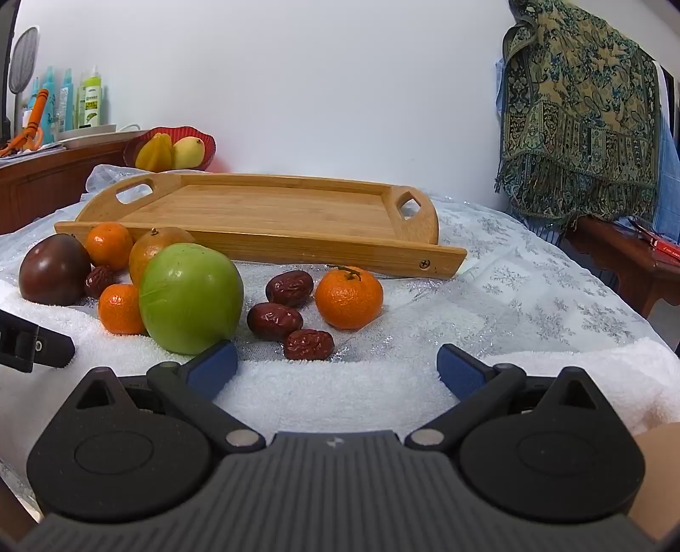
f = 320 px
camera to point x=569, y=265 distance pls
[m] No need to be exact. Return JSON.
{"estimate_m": 0.34}

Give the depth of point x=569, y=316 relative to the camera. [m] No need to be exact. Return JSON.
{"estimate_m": 0.21}

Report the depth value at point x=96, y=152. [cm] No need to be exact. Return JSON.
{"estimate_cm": 49}

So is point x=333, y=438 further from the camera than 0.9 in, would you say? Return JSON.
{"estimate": true}

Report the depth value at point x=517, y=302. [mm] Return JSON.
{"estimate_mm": 222}

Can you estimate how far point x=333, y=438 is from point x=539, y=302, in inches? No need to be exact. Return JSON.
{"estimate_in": 9}

